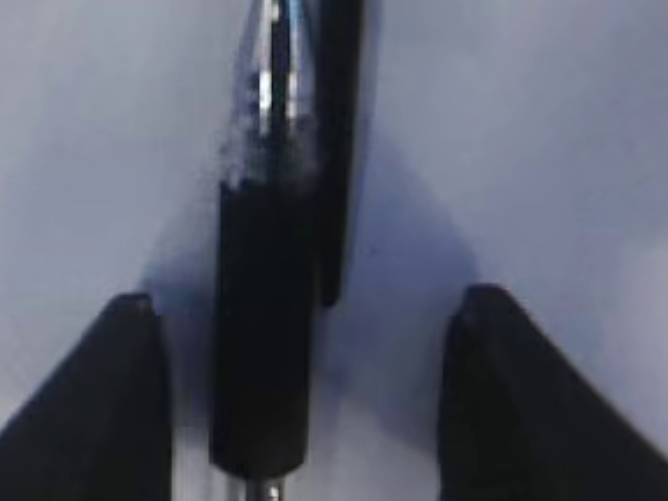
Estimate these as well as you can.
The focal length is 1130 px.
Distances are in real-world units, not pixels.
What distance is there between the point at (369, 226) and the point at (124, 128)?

28 mm

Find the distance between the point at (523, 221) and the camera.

120 mm

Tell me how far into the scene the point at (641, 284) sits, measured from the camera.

122 mm

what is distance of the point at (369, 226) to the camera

121 mm

